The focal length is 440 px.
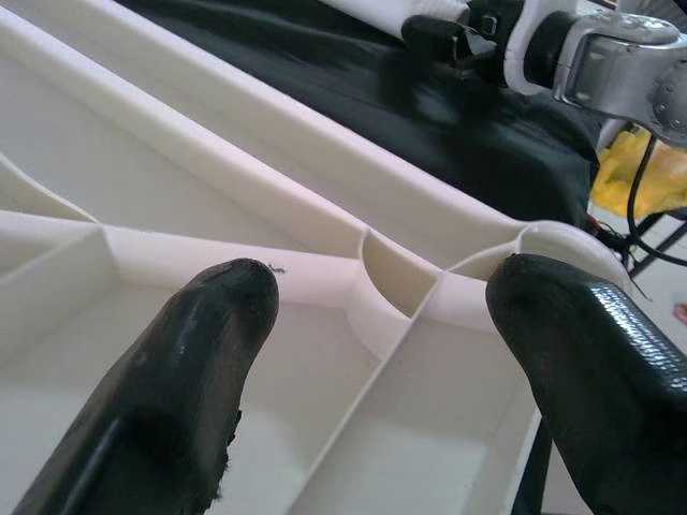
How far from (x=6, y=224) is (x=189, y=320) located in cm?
15.2

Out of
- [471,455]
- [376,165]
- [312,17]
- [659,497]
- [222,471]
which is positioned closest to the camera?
[659,497]

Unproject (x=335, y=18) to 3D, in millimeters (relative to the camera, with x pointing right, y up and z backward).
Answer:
(-11, 229, -415)

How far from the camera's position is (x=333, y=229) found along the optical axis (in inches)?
8.50

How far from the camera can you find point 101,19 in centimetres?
32.1

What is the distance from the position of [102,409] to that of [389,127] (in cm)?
30.1

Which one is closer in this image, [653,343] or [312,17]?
[653,343]

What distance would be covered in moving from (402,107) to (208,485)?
326 mm

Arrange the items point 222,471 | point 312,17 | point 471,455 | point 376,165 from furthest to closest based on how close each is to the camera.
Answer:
point 312,17, point 376,165, point 471,455, point 222,471

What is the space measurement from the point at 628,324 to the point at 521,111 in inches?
13.97

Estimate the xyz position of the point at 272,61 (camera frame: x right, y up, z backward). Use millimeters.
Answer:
(-61, 161, -356)

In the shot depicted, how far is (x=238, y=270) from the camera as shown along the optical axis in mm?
89

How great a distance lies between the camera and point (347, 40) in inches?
15.58

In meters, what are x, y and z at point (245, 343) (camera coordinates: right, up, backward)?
(-0.020, -0.017, -0.085)

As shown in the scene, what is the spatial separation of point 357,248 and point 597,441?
0.498ft

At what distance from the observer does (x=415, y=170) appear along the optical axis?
0.823ft

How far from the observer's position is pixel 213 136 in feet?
0.78

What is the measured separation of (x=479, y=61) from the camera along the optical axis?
334 millimetres

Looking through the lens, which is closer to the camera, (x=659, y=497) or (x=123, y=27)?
(x=659, y=497)

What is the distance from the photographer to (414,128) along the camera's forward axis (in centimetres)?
33.1

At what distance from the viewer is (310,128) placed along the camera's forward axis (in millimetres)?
264

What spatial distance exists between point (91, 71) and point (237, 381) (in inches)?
10.10
